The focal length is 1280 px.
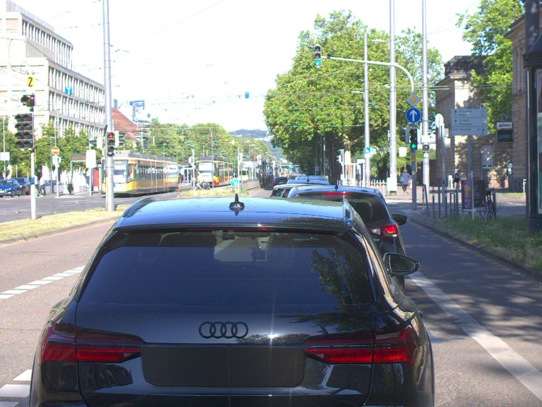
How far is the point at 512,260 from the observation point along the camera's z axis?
23414mm

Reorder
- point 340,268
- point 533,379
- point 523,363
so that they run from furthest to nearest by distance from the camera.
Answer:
point 523,363, point 533,379, point 340,268

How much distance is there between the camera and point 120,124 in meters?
50.4

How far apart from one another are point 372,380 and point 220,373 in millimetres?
612

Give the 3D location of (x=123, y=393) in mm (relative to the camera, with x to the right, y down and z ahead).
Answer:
(-606, 772, 5270)

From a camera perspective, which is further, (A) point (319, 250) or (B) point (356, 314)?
(A) point (319, 250)

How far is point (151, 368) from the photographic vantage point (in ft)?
17.2

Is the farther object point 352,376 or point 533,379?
point 533,379

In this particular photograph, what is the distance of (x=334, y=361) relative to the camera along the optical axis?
5166 millimetres

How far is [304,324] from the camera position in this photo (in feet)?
17.2

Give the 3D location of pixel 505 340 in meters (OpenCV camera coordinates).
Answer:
(2.30, 1.33, 12.50)

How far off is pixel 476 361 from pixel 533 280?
943cm

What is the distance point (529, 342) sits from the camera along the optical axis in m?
12.2

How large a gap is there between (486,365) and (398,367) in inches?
219

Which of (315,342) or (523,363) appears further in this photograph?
(523,363)

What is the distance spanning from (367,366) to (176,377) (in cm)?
79

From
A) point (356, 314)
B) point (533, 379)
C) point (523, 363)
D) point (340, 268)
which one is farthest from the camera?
point (523, 363)

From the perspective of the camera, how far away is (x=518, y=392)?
9400 mm

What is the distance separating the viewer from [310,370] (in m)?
5.26

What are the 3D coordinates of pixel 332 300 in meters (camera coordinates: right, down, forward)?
(0.25, 0.40, 5.33)

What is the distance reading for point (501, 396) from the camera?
9211mm

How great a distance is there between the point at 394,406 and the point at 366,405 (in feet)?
0.43

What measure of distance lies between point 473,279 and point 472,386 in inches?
420
